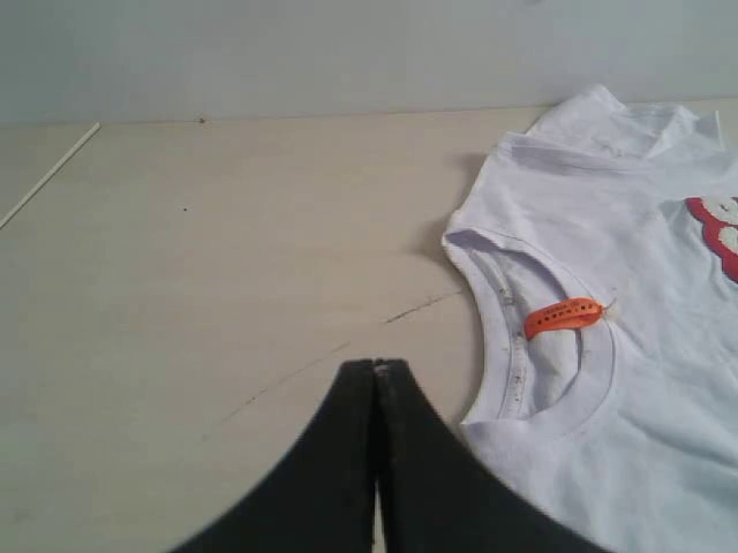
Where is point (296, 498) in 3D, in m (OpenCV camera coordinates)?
(-0.009, 0.030, 0.070)

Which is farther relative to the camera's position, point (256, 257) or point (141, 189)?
point (141, 189)

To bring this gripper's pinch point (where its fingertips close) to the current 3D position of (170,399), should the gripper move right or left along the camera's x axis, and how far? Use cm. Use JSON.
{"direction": "left", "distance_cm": 11.8}

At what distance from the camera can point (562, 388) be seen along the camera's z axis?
1.079ft

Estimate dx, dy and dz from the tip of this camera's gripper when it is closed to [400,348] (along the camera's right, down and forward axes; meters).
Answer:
(0.020, 0.030, 0.241)

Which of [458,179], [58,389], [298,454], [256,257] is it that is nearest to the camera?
[298,454]

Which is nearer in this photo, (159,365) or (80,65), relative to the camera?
(159,365)

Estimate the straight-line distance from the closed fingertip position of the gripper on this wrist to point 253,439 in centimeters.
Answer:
21.4

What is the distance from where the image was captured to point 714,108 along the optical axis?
0.640 m

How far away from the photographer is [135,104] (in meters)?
0.676

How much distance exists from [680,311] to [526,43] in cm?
37.1

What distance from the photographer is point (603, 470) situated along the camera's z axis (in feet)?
0.940

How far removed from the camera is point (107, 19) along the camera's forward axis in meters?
0.612

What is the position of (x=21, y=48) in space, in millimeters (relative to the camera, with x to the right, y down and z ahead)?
(-382, -223, 633)

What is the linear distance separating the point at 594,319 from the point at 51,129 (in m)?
0.642

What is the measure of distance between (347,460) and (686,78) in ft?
2.355

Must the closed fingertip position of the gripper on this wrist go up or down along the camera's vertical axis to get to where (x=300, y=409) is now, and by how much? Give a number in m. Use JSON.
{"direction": "down", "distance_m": 0.059}

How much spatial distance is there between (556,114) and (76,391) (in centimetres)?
53.4

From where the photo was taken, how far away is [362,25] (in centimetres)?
61.7

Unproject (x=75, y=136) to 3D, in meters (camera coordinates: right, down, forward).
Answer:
(-0.338, -0.133, 0.665)

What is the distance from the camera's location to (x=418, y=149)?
596 millimetres

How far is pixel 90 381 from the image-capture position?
1.155 feet

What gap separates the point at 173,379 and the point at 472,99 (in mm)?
478

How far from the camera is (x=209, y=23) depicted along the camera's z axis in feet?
2.019

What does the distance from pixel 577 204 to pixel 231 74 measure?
0.408 metres

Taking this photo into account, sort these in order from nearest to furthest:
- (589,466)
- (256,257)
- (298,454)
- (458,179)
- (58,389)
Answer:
(298,454) < (589,466) < (58,389) < (256,257) < (458,179)

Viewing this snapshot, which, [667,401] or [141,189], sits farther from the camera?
[141,189]
